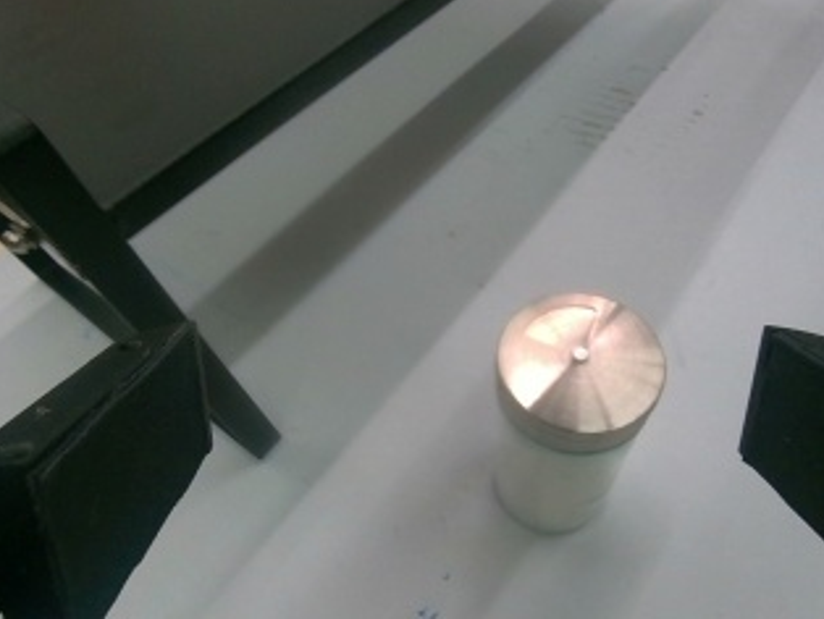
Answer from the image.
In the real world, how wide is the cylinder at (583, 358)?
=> The real-world width of the cylinder at (583, 358) is close to 33 mm.
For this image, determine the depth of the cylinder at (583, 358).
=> The range from the camera to the cylinder at (583, 358) is 138 mm.
